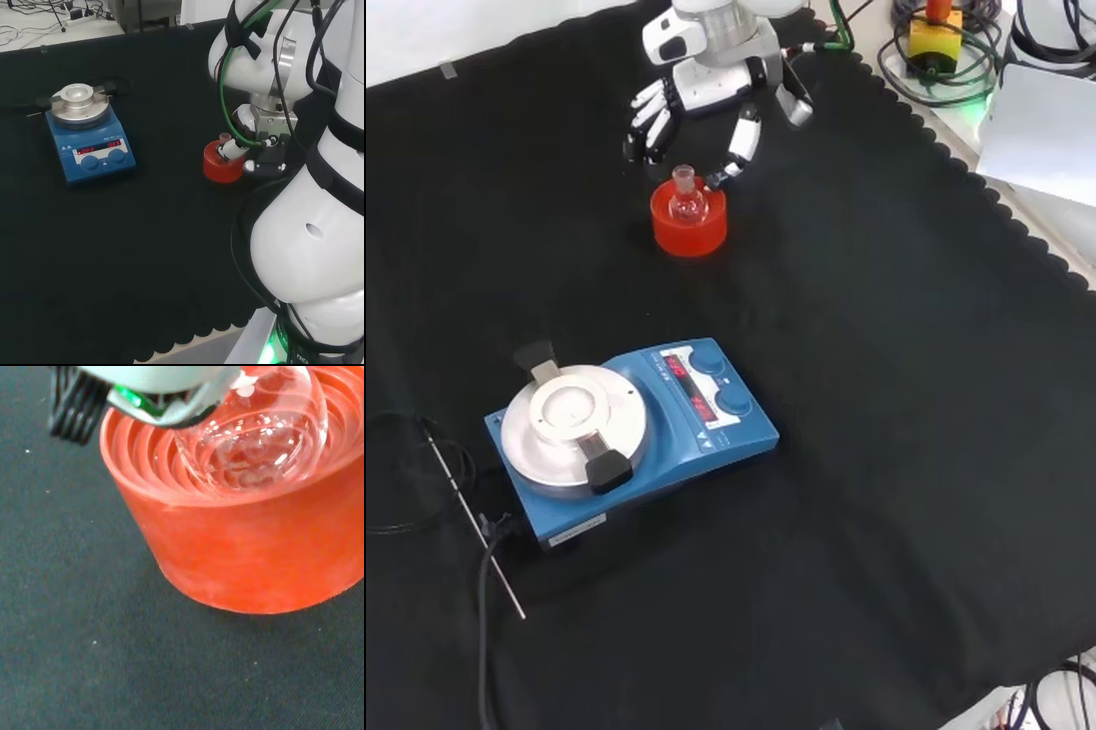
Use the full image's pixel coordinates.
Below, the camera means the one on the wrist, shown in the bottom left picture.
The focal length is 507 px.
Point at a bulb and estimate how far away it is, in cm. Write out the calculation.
Pixel: (258, 436)
Edges: (209, 487), (318, 381)
Span in pixels = √((318 − 209)² + (487 − 381)²) = 152 px
Actual span ≈ 4.7 cm
Depth = focal length × actual span ÷ span in pixels = 507 × 4.7 ÷ 152 = 15.7 cm
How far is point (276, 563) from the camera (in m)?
0.146
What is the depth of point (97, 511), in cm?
21.8
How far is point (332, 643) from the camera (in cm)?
15.4
